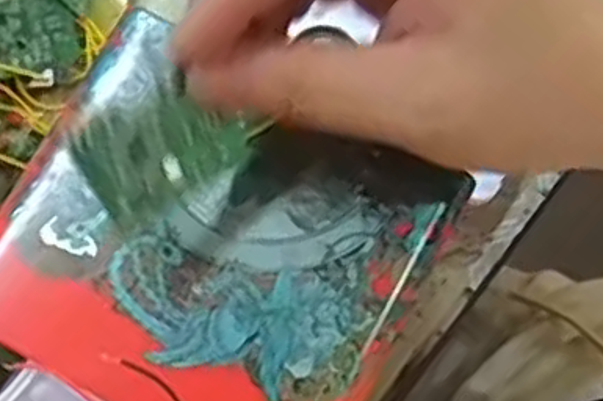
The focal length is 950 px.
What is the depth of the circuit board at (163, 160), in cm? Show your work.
Opposite edges: (111, 219), (257, 124)
Real size ~ 4.5 cm
Size in pixels = sqrt((257 - 111)**2 + (219 - 124)**2) = 174 px
Depth = focal length * real size / size in pixels = 950 * 4.5 / 174 = 24.6 cm
